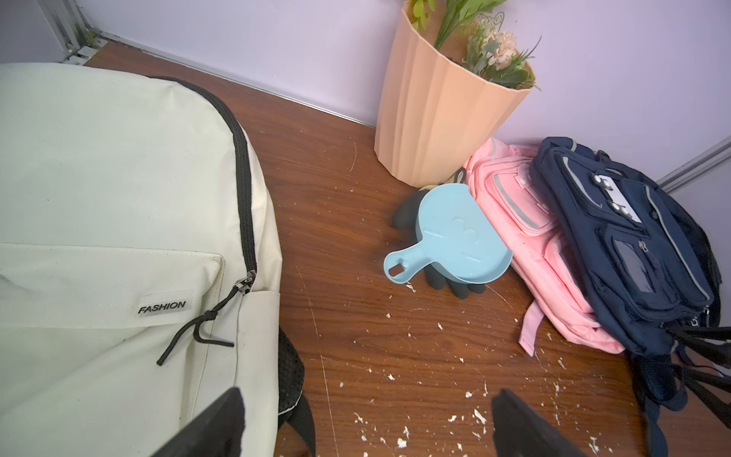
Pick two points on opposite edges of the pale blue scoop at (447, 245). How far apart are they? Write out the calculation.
Real size ≈ 13.6 cm
Endpoints: (447, 184), (448, 278)
Apparent size = √((448 − 447)² + (278 − 184)²) = 94 px
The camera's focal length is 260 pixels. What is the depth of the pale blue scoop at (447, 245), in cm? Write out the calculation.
Depth = focal length × real size / apparent size = 260 × 13.6 / 94 = 37.6 cm
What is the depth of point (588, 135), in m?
0.525
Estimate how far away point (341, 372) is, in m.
0.266
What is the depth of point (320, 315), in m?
0.286
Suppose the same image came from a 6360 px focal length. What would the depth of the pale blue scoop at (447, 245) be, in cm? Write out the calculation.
Depth = focal length × real size / apparent size = 6360 × 13.6 / 94 = 920.2 cm
